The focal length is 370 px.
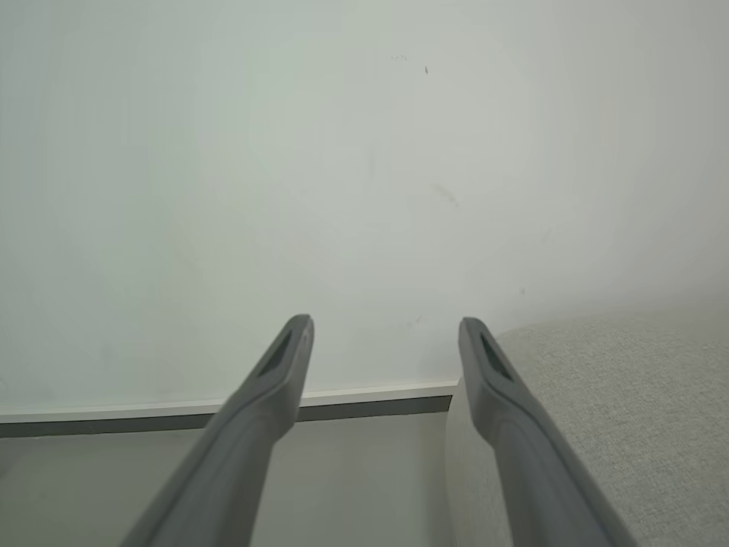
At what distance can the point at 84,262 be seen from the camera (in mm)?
621

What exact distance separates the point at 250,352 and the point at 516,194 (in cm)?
51.8

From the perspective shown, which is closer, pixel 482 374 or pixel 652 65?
pixel 482 374

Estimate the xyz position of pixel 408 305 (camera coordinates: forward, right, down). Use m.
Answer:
(0.625, 0.075, 0.055)

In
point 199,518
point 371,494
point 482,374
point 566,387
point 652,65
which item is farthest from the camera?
point 371,494

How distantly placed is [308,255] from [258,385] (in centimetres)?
52.2

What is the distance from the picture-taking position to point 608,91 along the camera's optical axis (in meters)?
0.483

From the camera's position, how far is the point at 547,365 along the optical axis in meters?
0.311

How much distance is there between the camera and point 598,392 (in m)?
0.266

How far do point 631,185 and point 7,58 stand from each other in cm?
87.5

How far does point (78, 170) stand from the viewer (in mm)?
565

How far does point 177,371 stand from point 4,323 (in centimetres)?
30.9

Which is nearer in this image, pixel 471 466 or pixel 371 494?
pixel 471 466

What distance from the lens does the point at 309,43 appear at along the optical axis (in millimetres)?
489

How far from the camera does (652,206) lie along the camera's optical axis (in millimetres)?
535

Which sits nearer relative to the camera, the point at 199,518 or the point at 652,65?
the point at 199,518

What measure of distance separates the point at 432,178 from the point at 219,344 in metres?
0.462

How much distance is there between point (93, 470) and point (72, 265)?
38.2 centimetres

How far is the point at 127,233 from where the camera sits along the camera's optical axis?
23.57 inches

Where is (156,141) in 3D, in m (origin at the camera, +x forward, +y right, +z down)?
(0.545, -0.288, -0.182)

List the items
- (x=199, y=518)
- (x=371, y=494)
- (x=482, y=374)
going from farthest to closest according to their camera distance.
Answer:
(x=371, y=494) > (x=482, y=374) > (x=199, y=518)

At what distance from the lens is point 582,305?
607mm

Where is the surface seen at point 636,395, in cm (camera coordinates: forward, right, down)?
(25.2, 20.1, 8.9)
